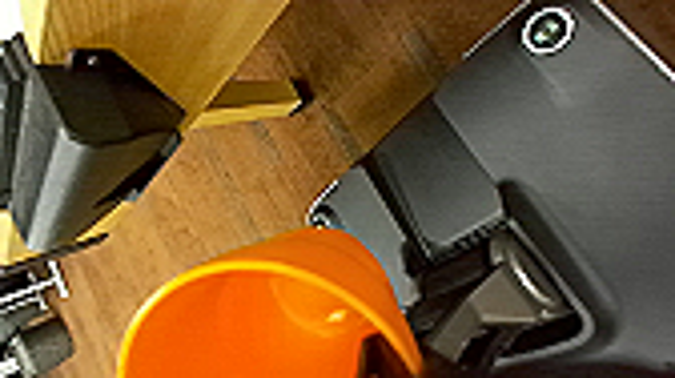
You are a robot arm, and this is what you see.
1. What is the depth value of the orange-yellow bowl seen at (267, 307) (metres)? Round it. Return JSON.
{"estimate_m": 0.17}
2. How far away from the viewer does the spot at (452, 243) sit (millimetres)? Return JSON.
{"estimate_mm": 636}
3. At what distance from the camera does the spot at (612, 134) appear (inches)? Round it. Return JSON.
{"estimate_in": 17}
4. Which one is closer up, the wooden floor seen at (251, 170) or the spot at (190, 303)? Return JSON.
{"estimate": "spot at (190, 303)"}
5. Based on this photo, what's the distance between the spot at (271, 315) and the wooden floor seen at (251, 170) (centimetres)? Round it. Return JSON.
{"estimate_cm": 124}
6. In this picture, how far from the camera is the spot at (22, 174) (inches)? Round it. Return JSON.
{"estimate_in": 11}
